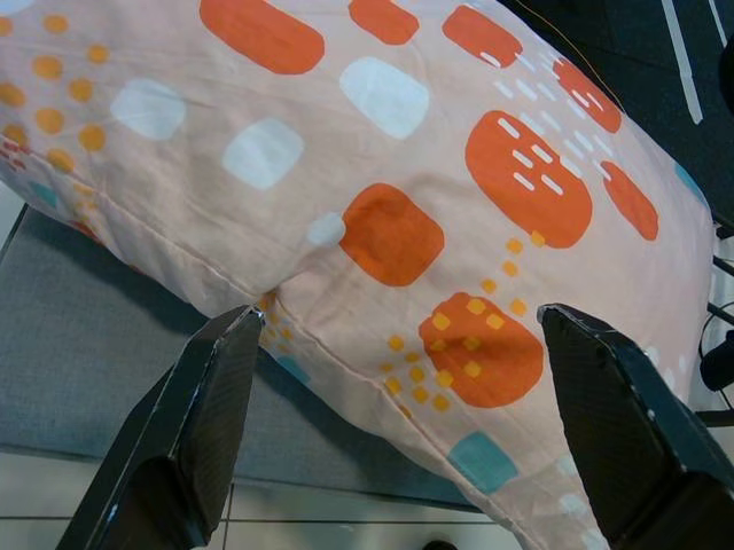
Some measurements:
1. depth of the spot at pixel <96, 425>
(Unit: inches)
12.9 inches
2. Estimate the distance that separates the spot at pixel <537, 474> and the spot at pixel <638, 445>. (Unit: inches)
9.2 inches
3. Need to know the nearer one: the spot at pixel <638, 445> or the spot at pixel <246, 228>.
The spot at pixel <638, 445>
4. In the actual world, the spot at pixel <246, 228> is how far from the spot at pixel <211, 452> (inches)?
8.1 inches
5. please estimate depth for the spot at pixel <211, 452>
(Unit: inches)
3.1 inches
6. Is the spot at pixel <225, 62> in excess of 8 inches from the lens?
Yes
